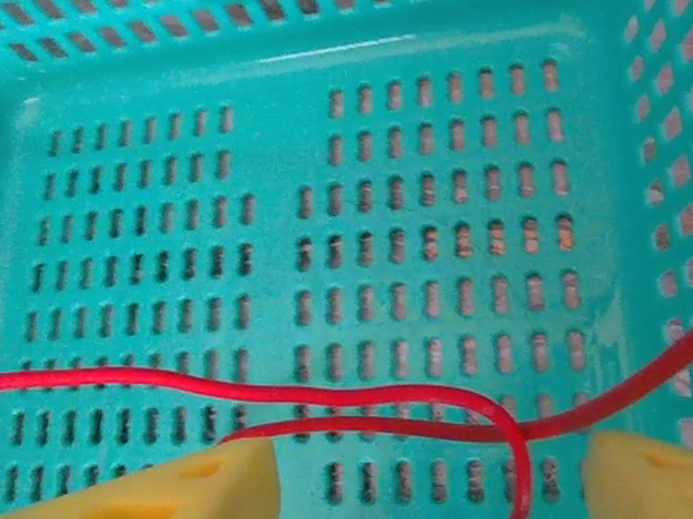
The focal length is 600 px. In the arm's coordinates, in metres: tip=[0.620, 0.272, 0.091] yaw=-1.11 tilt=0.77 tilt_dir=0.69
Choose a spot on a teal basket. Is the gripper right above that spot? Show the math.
Teal basket: at (337, 128)
Going straight down, the gripper lands at: (482, 449)
Gap right in the picture ≈ -0.038 m
Gap up in the picture ≈ 0.089 m
Picture right, in the arm's axes = (cos(yaw), sin(yaw)) = (cos(-1.11), sin(-1.11)) = (0.445, -0.896)
Picture up, in the arm's axes = (-sin(yaw), cos(yaw)) = (0.896, 0.445)
Move = gap right × picture right + gap up × picture up = -0.038 × (0.445, -0.896) + 0.089 × (0.896, 0.445) = (0.063, 0.074) m
New position = tip + move = (0.620, 0.272) + (0.063, 0.074) = (0.683, 0.346) m
Length of the move = √(0.063² + 0.074²) = 0.097 m
Lined up (within 0.02 m)? 0.097 ≥ 0.02, so no
